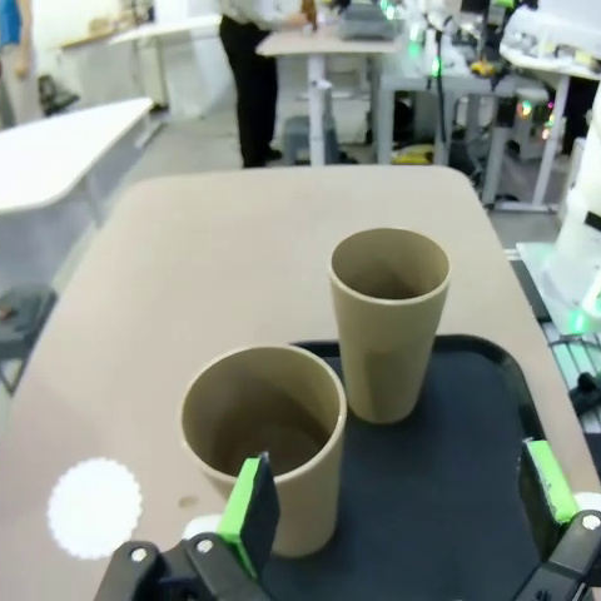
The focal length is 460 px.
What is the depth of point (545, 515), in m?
0.101
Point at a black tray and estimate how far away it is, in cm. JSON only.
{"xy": [431, 529], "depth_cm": 32.7}
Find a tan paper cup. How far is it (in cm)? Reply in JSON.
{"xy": [390, 274], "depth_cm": 35.9}
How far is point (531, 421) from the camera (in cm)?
38.6
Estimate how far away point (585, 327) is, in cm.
67.8
